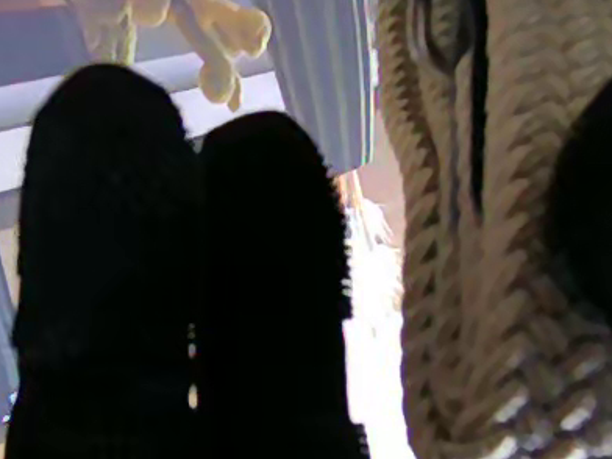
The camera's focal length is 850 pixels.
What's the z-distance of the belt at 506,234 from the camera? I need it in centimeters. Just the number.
9.8

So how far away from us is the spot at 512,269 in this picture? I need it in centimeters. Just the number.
9.6

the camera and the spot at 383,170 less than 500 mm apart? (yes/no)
No

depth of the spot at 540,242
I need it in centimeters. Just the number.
9.3

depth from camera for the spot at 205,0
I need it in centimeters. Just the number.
49.7

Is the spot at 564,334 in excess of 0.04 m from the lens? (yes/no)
Yes

